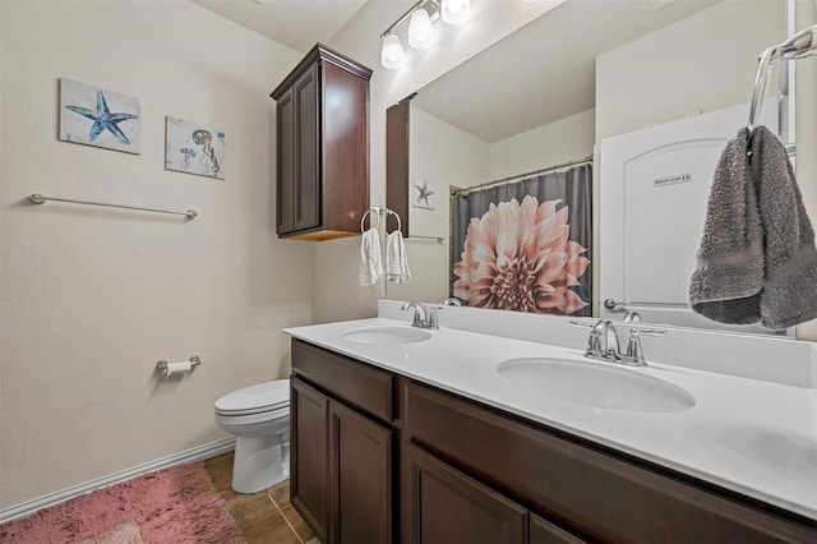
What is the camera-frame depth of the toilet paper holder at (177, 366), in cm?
185.5
